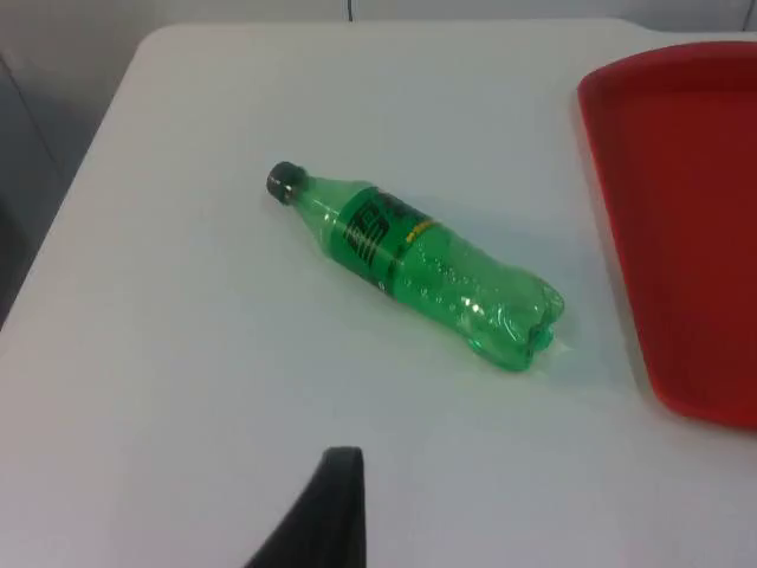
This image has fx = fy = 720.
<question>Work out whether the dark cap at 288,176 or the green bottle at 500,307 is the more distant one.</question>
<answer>dark cap</answer>
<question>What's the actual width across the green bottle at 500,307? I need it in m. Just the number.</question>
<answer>0.057</answer>
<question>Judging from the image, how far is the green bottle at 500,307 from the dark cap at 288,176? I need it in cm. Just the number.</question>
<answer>19.9</answer>
